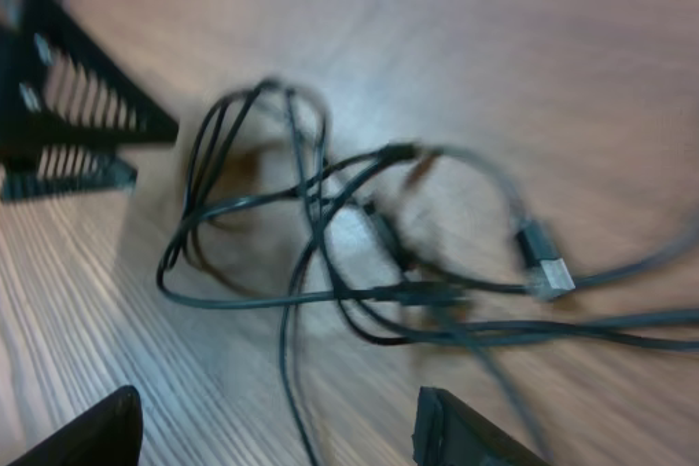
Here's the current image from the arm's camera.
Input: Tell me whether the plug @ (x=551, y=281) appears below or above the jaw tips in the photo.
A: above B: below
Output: A
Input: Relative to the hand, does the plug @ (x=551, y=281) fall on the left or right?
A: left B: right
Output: B
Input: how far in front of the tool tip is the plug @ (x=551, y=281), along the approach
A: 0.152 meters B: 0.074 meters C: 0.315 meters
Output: B
